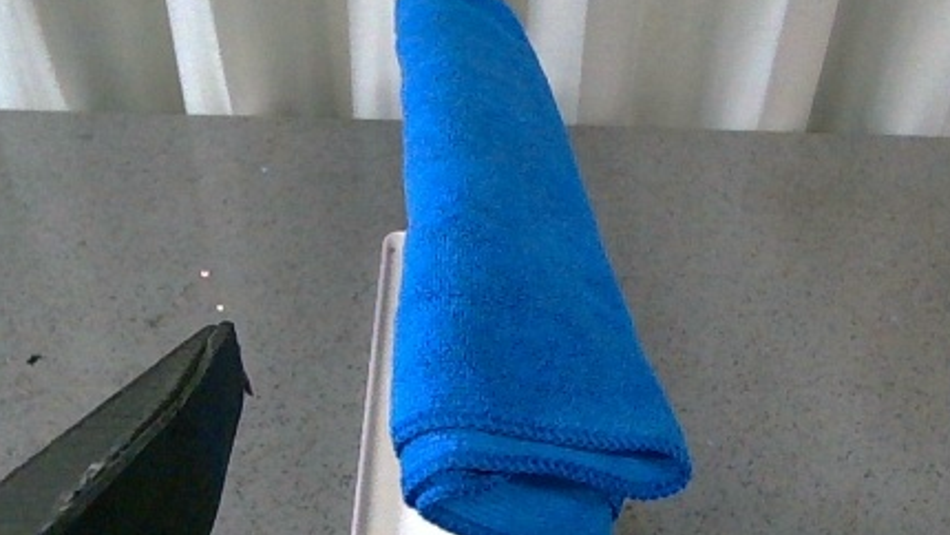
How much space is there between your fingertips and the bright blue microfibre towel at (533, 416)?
approx 18.4 centimeters
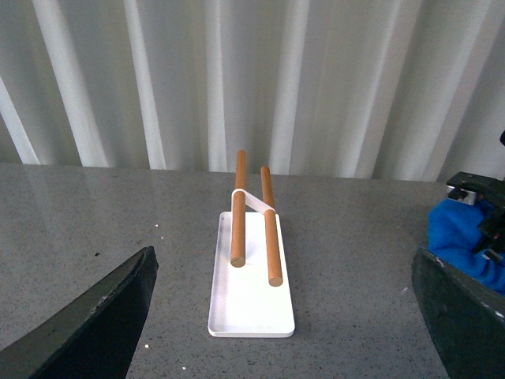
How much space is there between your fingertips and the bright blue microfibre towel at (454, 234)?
approx 40.8 centimeters
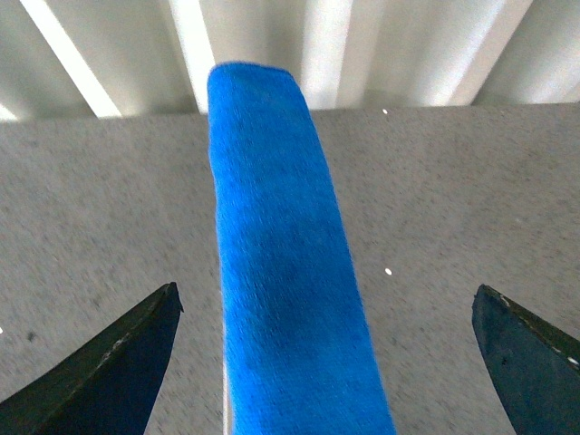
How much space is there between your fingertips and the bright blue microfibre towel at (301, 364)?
approx 9.3 centimeters
